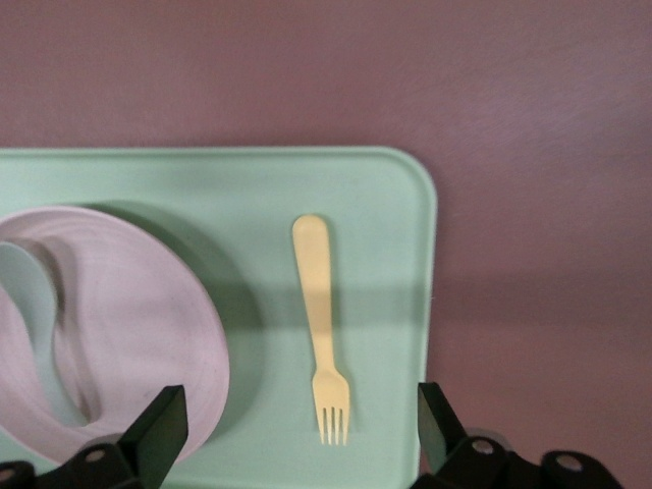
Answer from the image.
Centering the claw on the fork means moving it 0.5 centimetres right and 0.3 centimetres up.
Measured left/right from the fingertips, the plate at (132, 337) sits 12.8 centimetres left.
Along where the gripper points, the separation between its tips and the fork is 9.7 centimetres.
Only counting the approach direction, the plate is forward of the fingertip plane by 11.6 centimetres.
